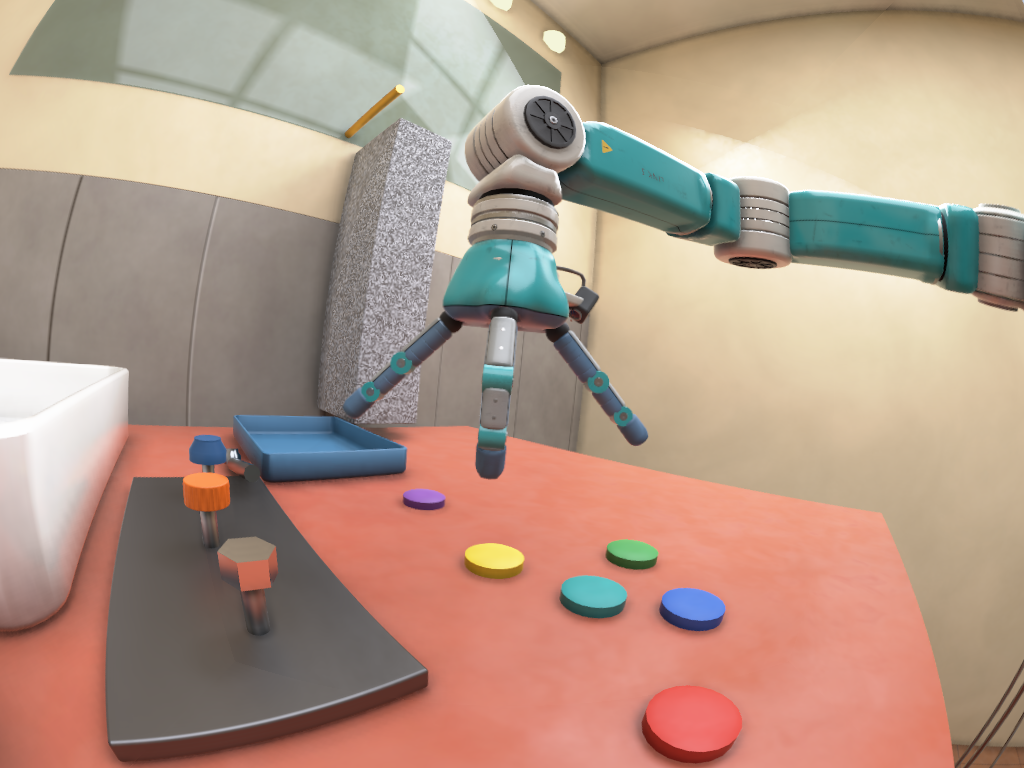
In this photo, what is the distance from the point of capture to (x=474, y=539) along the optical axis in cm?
32.9

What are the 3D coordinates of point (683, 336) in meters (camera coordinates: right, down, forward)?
(0.552, -0.153, 1.237)

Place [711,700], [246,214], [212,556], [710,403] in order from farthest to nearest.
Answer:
[710,403] > [246,214] > [212,556] > [711,700]

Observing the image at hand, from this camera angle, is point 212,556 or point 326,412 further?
point 326,412

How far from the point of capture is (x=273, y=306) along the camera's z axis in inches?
27.99

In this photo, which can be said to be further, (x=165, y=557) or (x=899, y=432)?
(x=899, y=432)

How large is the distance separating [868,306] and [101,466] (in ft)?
4.951

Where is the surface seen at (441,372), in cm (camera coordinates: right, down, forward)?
(-18.0, -2.9, 103.4)

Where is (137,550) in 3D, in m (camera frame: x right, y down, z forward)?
(-0.233, 0.104, 0.164)

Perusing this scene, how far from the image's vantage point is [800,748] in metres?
0.091

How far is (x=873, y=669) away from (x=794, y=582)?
0.126 m

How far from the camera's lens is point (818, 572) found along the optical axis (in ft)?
0.849

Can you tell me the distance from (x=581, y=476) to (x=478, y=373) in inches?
23.19

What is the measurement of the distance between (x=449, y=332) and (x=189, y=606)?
22.5cm

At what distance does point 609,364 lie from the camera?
142.7cm

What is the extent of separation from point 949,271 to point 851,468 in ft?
2.866

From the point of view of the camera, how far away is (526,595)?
243 millimetres

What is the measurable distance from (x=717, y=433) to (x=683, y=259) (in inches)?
22.68

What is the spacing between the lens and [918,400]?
2.336 feet

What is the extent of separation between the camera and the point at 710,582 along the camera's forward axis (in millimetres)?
263

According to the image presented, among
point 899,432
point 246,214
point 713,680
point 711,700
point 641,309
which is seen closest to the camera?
point 711,700

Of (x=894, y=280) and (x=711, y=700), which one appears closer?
(x=711, y=700)

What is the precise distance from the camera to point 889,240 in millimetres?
264
